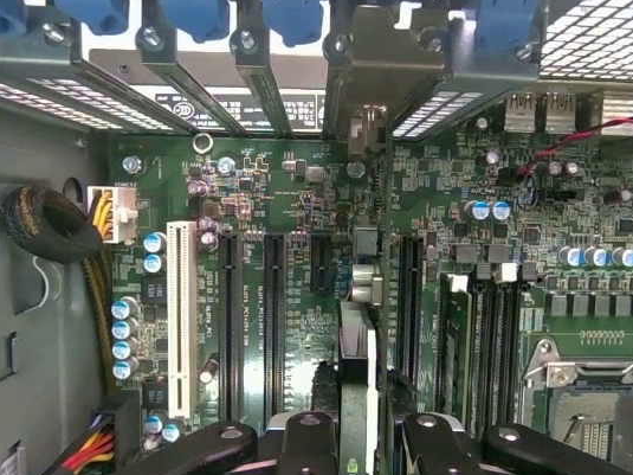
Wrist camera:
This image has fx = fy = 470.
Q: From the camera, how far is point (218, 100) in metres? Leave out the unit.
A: 0.152
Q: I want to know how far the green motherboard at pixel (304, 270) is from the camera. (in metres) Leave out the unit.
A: 0.215
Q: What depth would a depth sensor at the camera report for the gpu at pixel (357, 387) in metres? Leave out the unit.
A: 0.137
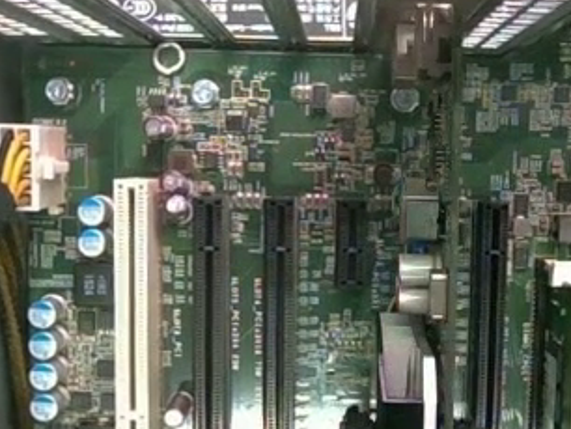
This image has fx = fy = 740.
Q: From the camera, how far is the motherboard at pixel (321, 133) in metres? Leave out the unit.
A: 0.217
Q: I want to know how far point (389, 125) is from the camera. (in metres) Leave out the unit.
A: 0.215
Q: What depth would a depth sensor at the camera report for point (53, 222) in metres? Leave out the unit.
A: 0.224
